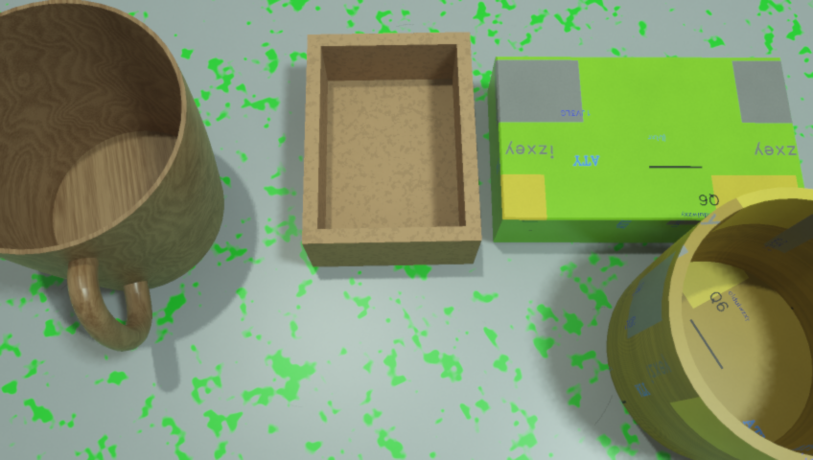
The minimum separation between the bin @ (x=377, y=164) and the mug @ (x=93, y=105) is 38 mm.
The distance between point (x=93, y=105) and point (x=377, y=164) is 132 mm.
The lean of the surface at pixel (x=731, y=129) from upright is 90 degrees.
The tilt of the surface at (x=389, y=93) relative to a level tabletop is 0 degrees.
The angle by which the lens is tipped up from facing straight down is 18 degrees.
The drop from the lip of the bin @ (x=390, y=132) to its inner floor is 31 mm.
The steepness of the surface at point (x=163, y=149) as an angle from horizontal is 0 degrees.
